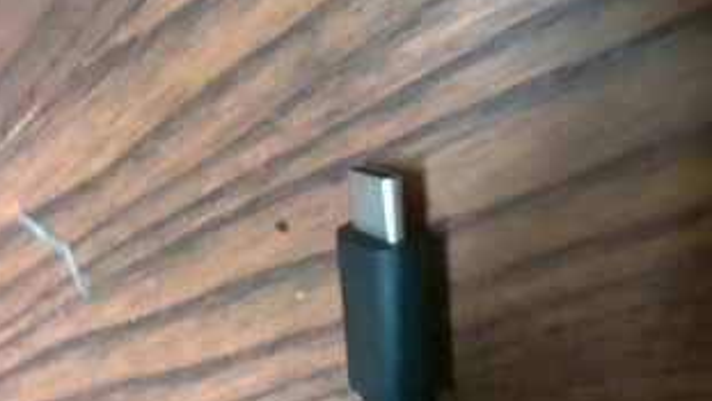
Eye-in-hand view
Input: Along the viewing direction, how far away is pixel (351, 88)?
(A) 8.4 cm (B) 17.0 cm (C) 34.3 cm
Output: A
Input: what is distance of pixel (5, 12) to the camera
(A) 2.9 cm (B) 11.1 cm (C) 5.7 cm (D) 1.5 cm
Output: B
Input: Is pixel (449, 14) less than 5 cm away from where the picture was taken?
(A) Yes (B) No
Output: B
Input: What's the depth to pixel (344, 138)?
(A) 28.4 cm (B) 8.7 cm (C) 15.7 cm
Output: B
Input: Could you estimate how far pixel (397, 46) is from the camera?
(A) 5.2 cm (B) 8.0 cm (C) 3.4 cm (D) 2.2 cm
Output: B
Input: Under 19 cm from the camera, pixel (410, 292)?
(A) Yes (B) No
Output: A
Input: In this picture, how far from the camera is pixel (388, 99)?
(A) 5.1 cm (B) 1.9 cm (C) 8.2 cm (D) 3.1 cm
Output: C
